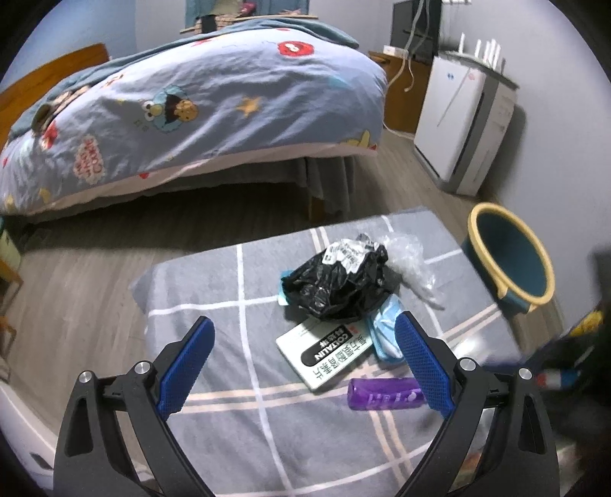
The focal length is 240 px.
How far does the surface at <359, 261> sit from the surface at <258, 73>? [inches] 16.4 in
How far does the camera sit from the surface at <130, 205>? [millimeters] 742 mm
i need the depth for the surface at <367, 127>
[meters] 0.400 m
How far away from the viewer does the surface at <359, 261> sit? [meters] 0.267 m
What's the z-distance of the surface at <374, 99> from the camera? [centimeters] 37.6 cm
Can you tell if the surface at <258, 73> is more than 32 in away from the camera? nope
